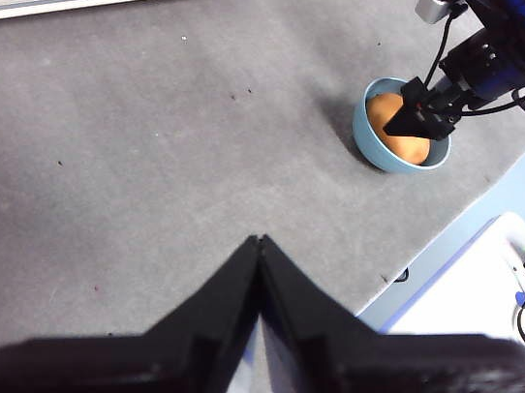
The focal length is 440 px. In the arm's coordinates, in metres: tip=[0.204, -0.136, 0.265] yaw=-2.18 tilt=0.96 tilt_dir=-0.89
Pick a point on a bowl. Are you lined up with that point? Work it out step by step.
Bowl: pixel (373, 146)
Where the gripper would land if lowered straight down: (135, 372)
Error right in the image ≈ 0.215 m
Error up in the image ≈ 0.223 m
Image right, in the arm's axes = (cos(yaw), sin(yaw)) = (cos(-2.18), sin(-2.18)) = (-0.572, -0.820)
Image up, in the arm's axes = (-sin(yaw), cos(yaw)) = (0.820, -0.572)
Move = error right · image right + error up · image up = 0.215 · (-0.572, -0.820) + 0.223 · (0.820, -0.572) = (0.060, -0.304) m
Target = tip + move = (0.204, -0.136) + (0.060, -0.304) = (0.264, -0.440) m
Length of the move = √(0.060² + (-0.304)²) = 0.310 m
Lined up (within 0.02 m)? 0.310 ≥ 0.02, so no
